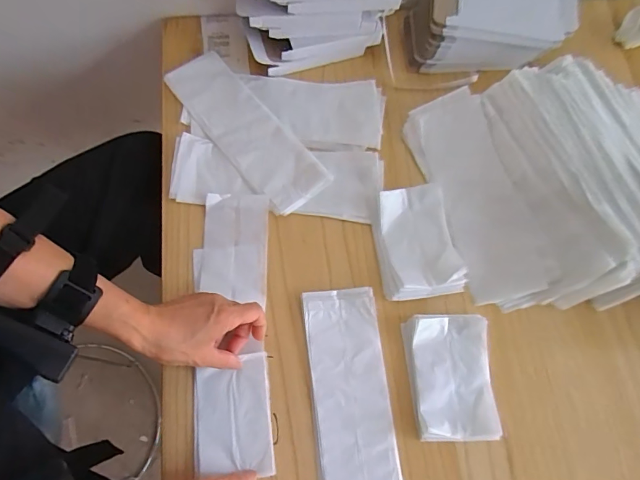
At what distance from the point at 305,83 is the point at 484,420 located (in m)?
0.46

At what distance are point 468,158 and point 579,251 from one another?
160 millimetres

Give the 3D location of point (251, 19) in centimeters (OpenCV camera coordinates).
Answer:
(-8.7, -26.7, 52.8)

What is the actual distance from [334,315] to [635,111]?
42.9 cm

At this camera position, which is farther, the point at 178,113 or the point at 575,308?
the point at 178,113

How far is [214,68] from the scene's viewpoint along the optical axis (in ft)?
1.85

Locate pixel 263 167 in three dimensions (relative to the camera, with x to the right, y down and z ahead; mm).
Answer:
(-73, -86, 516)

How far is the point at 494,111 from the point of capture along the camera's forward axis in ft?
1.73

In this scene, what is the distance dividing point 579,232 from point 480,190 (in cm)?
11.2

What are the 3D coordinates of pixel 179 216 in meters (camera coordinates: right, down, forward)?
(-0.171, -0.027, 0.491)

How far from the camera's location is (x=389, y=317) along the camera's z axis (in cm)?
47.8

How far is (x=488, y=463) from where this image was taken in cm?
42.6

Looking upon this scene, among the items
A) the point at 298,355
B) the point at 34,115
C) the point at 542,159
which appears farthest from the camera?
the point at 34,115

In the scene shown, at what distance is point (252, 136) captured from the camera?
0.53 meters

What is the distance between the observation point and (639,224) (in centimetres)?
46.1

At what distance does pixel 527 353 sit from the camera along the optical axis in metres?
0.47

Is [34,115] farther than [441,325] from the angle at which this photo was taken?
Yes

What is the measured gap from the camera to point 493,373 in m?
0.47

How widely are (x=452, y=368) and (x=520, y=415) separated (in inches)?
3.51

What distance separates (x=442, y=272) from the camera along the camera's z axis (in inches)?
18.99

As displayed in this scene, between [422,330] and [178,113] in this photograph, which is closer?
[422,330]

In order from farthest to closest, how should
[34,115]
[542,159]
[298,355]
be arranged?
1. [34,115]
2. [542,159]
3. [298,355]

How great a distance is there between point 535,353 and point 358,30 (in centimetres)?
44.2
